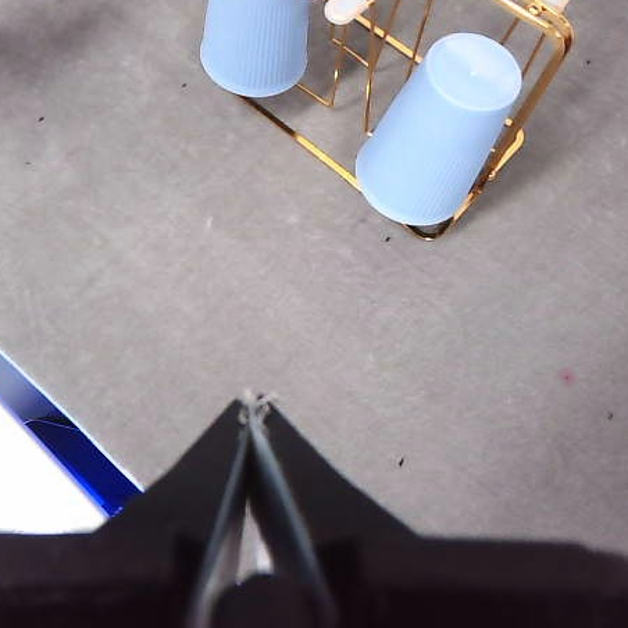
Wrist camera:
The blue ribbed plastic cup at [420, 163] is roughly 6.6 cm across.
